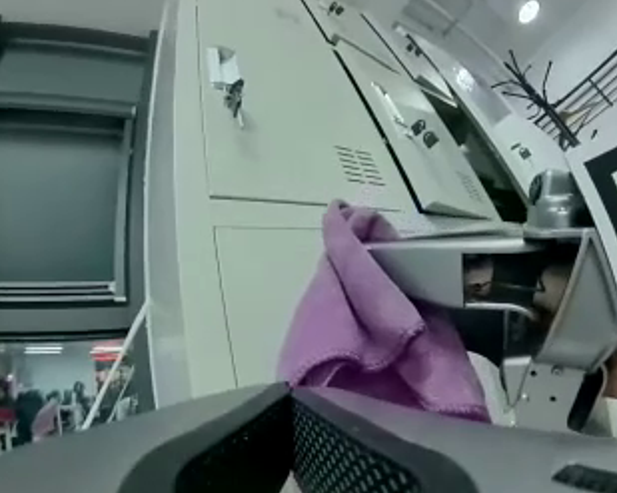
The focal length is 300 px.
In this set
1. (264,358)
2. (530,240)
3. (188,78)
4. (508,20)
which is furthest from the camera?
(508,20)

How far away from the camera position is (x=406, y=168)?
430 mm

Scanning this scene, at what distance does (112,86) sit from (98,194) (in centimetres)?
72.6

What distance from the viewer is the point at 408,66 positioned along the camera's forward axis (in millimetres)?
739

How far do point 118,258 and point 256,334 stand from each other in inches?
31.78

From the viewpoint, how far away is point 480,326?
16.6cm

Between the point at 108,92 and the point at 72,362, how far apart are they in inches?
49.12

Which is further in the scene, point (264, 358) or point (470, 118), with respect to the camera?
point (470, 118)

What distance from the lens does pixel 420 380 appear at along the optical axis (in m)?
0.150

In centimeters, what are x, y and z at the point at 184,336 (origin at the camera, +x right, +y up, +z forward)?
(-8.4, -6.2, 19.3)

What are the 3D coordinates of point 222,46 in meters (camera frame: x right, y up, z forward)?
(-0.124, 0.293, 0.379)

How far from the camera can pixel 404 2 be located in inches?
62.78

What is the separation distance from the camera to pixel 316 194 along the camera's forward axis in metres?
0.324

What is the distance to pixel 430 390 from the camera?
0.479 feet

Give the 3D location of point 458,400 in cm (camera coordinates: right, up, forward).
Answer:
(7.7, -8.0, 14.0)

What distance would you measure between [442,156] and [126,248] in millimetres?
890

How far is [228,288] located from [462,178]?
0.493 m

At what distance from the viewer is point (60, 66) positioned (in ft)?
3.669

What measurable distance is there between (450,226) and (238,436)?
44.2 centimetres

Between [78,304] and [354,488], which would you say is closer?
[354,488]

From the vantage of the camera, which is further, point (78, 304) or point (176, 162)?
point (78, 304)

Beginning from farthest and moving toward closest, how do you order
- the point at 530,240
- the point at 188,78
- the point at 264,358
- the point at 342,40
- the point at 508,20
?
the point at 508,20, the point at 342,40, the point at 188,78, the point at 264,358, the point at 530,240

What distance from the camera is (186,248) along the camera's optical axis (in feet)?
0.728
